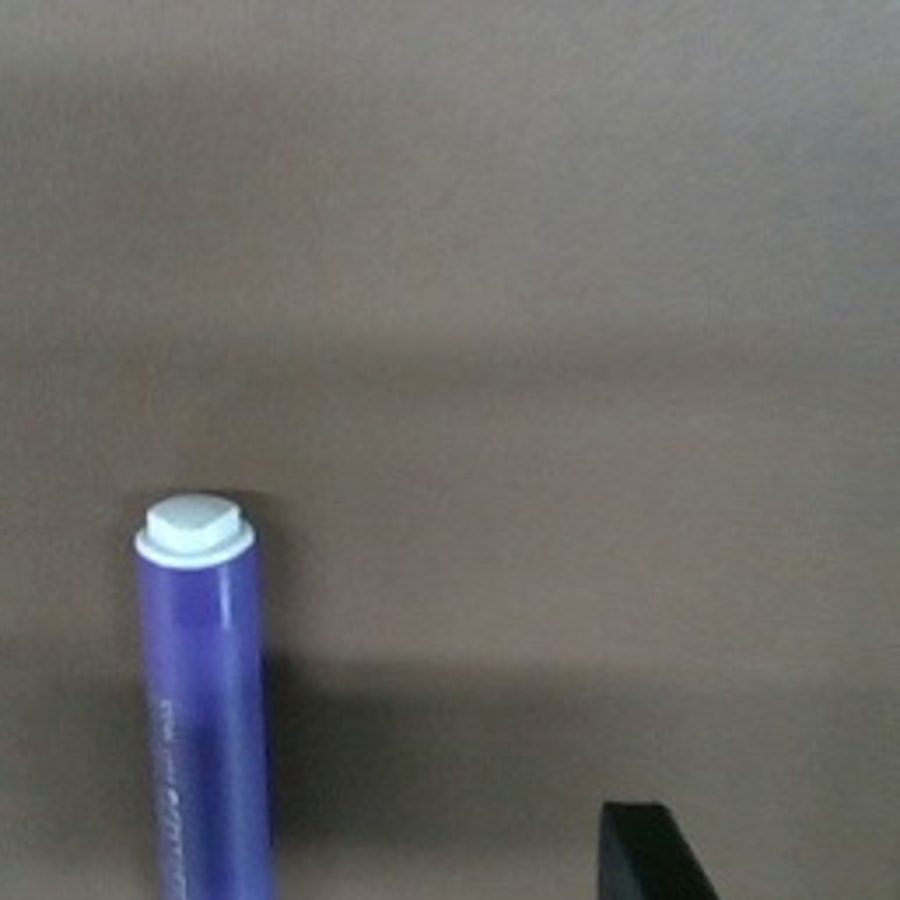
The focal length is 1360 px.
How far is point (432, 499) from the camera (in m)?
0.179
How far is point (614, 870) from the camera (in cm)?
14.1
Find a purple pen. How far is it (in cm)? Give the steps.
Position in the image: (194, 551)
Edge pixels: (158, 824), (266, 819)
Size in pixels = sqrt((266 - 158)^2 + (824 - 819)^2) = 108 px
Real size: about 1.5 cm
Distance from the camera = focal length * real size / size in pixels = 1360 * 1.5 / 108 = 18.9 cm
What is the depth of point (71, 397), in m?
0.178
